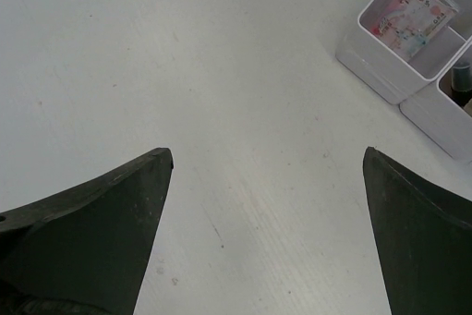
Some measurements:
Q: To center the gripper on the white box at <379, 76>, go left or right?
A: right
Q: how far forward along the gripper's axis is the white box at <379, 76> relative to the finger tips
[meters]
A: 0.193
